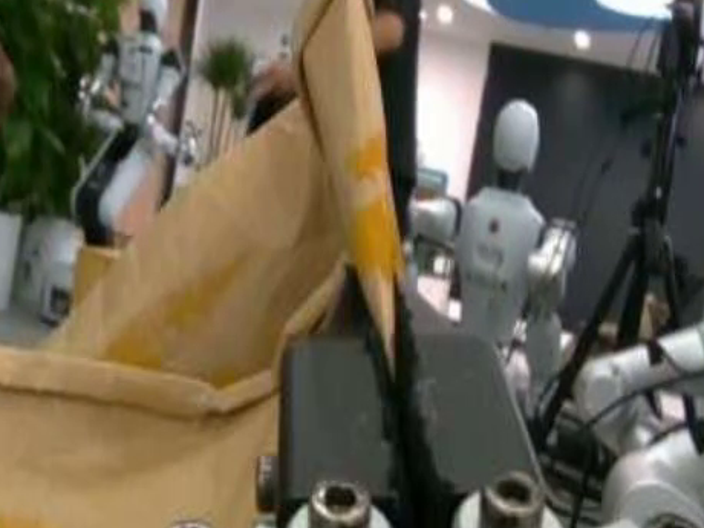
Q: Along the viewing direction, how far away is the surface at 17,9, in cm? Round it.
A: 318
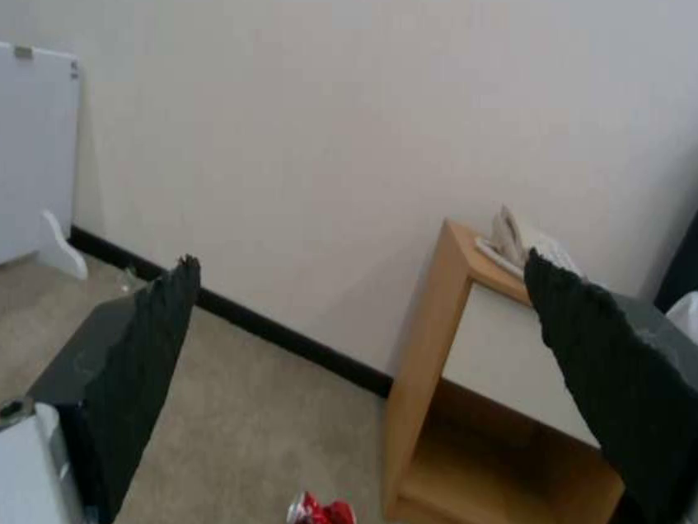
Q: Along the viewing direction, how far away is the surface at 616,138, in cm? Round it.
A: 93
